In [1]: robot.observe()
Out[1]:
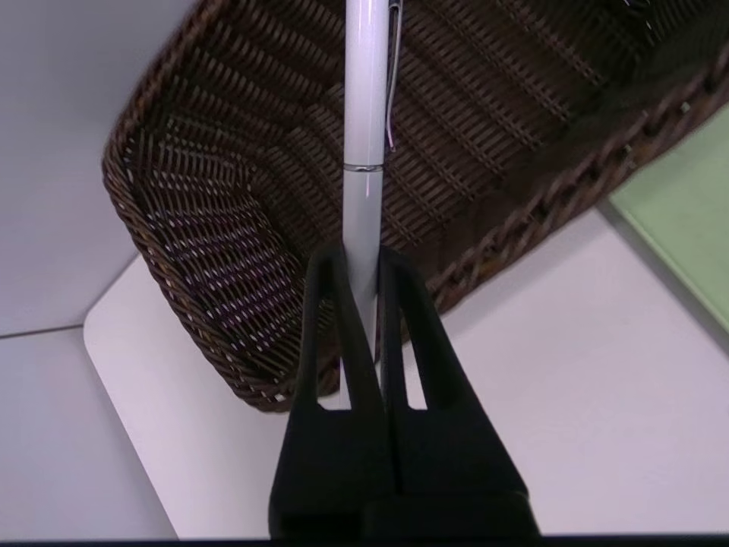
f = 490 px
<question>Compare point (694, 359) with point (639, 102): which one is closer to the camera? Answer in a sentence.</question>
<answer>Point (639, 102) is closer to the camera.</answer>
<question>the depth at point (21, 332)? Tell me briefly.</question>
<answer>Close to 41.7 cm.</answer>
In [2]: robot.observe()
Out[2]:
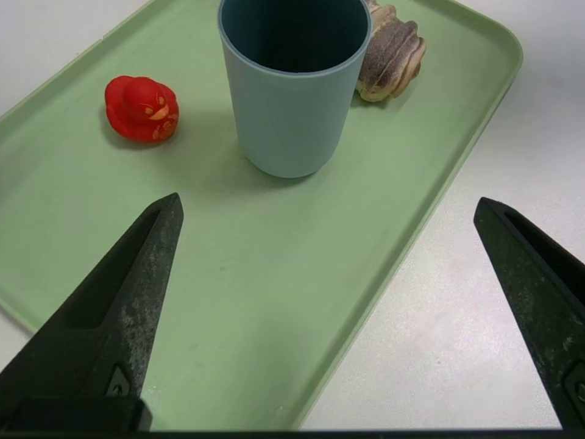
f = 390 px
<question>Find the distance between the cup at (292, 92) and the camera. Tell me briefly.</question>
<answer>17.6 cm from the camera.</answer>
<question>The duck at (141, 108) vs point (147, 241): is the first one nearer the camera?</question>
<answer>no</answer>
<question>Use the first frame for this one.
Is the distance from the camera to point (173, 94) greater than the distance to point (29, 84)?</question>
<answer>yes</answer>
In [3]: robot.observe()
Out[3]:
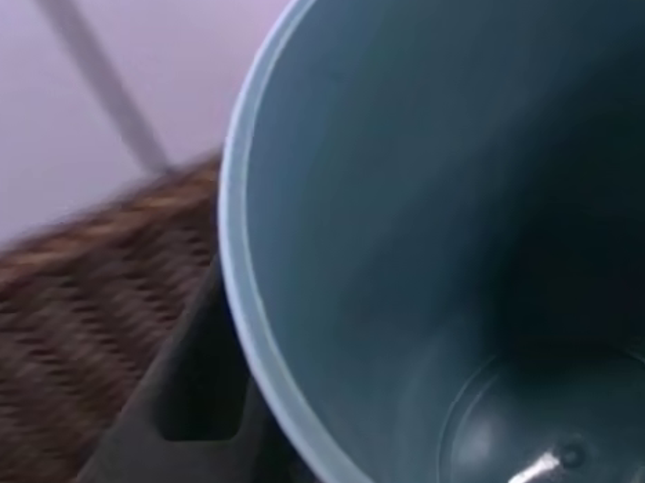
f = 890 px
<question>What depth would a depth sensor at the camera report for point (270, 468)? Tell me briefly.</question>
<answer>Roughly 8.6 cm from the viewpoint.</answer>
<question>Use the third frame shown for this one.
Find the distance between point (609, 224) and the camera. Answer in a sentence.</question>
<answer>The camera is 13.8 cm from point (609, 224).</answer>
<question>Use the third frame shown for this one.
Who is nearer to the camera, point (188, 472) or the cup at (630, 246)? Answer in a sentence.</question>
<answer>The closer one is point (188, 472).</answer>
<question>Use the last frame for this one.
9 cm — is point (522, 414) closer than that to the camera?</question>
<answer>no</answer>
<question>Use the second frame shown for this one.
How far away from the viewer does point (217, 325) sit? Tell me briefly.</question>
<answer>Somewhere near 22.6 cm.</answer>
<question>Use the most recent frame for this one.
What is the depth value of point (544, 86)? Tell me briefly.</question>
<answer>11.4 cm, roughly.</answer>
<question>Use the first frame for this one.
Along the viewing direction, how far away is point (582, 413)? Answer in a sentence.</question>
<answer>Point (582, 413) sits about 28.2 cm away.</answer>
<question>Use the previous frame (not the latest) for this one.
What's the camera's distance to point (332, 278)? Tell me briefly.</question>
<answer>Estimated at 23.9 cm.</answer>
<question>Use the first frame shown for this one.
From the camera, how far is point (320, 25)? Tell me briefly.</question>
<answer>About 28.6 cm.</answer>
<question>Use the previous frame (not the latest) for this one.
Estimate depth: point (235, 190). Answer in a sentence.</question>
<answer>It's about 26.0 cm away.</answer>
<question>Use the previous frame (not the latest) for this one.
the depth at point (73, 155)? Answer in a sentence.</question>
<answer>Point (73, 155) sits about 26.7 cm away.</answer>
